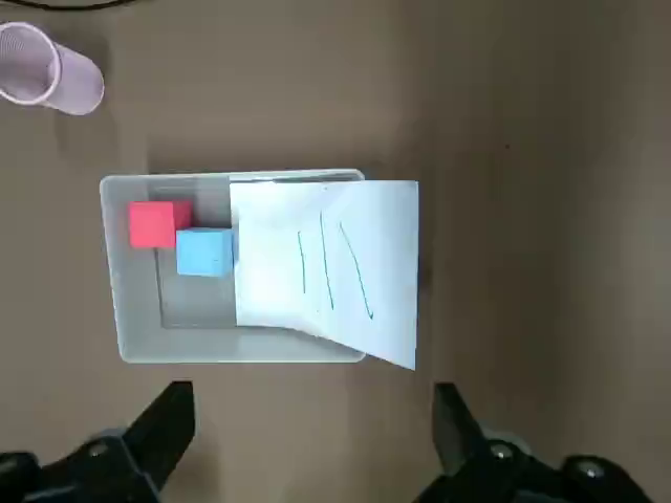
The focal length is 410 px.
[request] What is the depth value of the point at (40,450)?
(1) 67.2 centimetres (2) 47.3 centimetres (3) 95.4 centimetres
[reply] (1)
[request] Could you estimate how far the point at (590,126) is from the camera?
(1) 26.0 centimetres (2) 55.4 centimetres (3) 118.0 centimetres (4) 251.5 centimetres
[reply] (2)
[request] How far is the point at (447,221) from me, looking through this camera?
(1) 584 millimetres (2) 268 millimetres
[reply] (1)
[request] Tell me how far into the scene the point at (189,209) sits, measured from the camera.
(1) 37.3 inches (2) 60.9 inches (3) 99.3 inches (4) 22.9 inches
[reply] (4)
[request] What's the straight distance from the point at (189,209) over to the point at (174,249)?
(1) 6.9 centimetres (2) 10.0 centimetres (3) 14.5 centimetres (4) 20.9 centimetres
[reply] (1)
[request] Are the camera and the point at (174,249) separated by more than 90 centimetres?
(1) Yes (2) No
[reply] (2)
